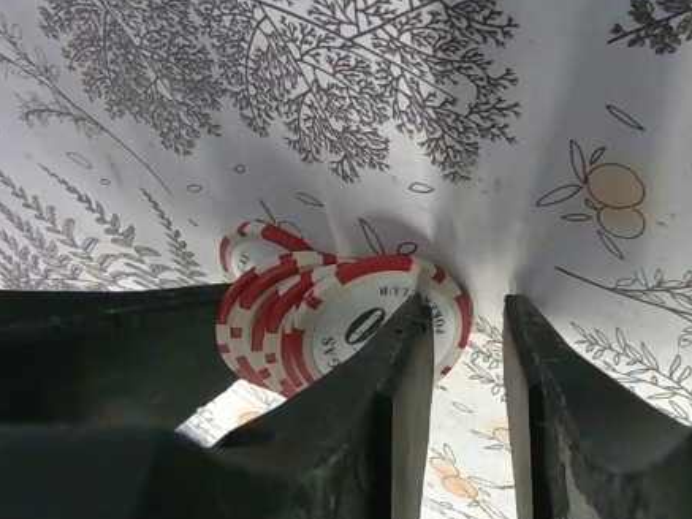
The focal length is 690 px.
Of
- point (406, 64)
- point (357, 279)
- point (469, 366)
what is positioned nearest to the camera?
point (406, 64)

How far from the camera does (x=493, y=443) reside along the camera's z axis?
19.1 cm

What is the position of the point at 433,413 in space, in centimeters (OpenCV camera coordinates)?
(2.5, 4.4, 19.6)

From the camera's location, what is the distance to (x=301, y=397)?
0.092 m

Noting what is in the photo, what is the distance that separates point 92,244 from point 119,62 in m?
0.089

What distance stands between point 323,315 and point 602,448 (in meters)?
0.090

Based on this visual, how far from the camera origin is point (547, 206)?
0.407ft

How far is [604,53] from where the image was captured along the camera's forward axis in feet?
0.321

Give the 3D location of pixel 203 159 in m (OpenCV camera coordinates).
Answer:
(-0.034, -0.025, 0.175)

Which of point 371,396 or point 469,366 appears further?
point 469,366

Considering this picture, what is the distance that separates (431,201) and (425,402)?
1.60 inches

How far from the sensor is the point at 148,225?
213 mm

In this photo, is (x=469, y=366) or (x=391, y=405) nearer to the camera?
(x=391, y=405)

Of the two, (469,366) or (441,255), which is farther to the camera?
(469,366)

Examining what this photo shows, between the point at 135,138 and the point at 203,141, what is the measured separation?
25mm

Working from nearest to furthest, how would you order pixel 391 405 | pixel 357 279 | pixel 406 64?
1. pixel 391 405
2. pixel 406 64
3. pixel 357 279

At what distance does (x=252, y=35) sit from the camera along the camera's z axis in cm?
13.8

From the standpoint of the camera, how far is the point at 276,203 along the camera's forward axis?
17.1 centimetres

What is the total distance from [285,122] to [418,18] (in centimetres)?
4.5

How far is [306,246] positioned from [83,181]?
8.1 centimetres

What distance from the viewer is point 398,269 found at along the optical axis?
0.486ft

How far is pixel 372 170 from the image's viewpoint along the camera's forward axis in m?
0.144

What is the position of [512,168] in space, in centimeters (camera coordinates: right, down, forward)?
(3.1, -1.7, 12.3)
